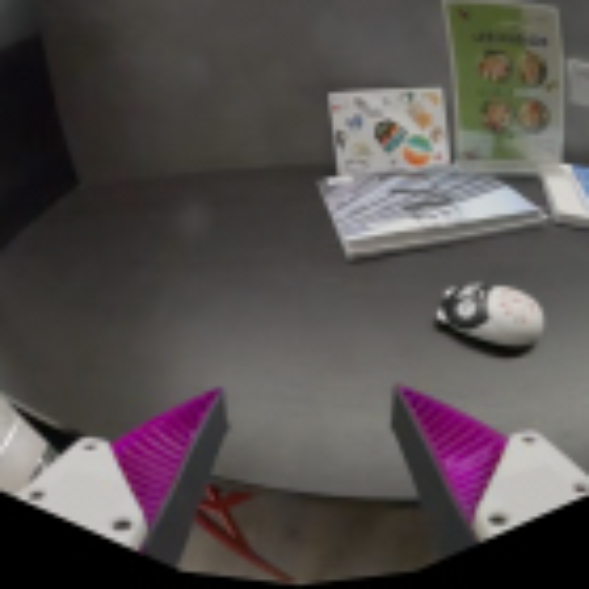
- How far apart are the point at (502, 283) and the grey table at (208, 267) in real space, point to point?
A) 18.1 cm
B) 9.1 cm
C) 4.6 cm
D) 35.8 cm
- D)
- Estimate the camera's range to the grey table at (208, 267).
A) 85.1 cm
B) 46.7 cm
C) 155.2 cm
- B)
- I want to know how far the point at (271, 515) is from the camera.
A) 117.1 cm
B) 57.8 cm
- A)
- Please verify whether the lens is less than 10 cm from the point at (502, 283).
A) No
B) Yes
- A)
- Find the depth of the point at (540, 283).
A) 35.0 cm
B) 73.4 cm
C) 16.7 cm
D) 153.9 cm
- A)
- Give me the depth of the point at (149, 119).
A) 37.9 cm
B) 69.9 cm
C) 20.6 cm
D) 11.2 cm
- B)
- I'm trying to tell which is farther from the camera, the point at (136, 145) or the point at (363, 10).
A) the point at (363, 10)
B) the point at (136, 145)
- B)
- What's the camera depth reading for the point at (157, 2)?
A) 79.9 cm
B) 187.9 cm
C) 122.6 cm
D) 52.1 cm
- D)
